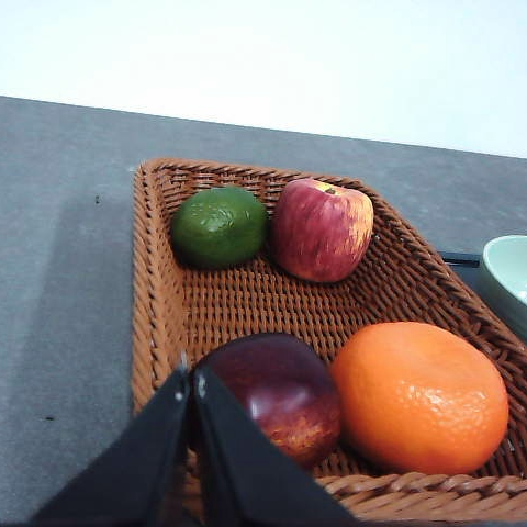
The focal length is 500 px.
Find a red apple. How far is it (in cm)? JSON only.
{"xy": [321, 231], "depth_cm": 33.5}
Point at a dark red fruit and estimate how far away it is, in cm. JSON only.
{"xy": [275, 393], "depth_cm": 19.6}
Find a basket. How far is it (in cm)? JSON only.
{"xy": [152, 275], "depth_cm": 25.6}
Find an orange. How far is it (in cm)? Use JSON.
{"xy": [419, 395], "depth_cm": 20.9}
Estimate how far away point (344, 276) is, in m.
0.354
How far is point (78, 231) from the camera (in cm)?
41.0
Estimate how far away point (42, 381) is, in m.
0.271
